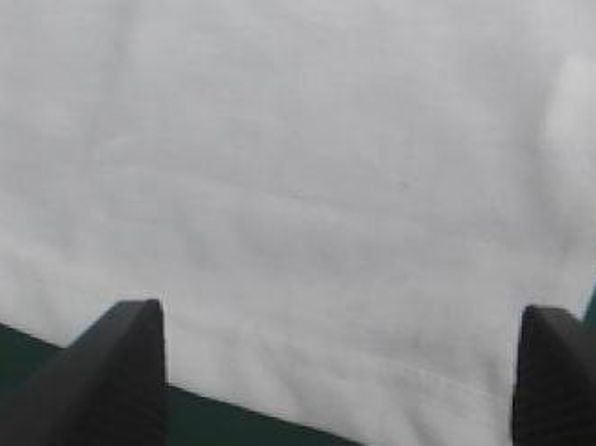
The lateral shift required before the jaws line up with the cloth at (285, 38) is 1.3 cm left.
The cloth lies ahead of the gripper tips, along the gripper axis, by 11.1 cm.
